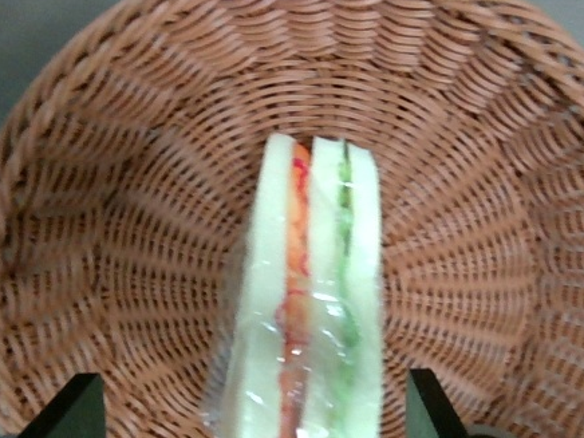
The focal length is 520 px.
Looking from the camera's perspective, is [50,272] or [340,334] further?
[50,272]

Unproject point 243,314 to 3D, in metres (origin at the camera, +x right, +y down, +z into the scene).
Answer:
(-0.017, 0.033, 0.182)

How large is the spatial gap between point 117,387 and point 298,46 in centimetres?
18.5

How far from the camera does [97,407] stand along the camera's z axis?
0.144m

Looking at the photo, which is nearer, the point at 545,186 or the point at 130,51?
the point at 130,51

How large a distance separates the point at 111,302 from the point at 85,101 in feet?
0.333

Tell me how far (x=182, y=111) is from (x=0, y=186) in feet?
0.264

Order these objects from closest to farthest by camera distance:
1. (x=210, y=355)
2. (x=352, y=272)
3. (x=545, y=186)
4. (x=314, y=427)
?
(x=314, y=427)
(x=352, y=272)
(x=545, y=186)
(x=210, y=355)

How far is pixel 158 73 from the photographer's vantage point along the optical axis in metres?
0.219

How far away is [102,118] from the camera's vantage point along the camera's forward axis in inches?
8.70

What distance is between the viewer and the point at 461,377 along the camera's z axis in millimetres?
257

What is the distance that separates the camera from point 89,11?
0.802ft

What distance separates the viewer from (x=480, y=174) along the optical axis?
0.238m

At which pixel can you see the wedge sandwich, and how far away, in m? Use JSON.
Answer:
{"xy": [308, 336], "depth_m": 0.178}

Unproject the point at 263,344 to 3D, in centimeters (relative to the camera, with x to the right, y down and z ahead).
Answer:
(-0.9, 4.2, 17.4)

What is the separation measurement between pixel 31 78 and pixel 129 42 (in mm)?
84

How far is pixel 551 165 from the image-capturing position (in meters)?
0.223

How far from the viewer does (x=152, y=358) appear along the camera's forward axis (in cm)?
26.4
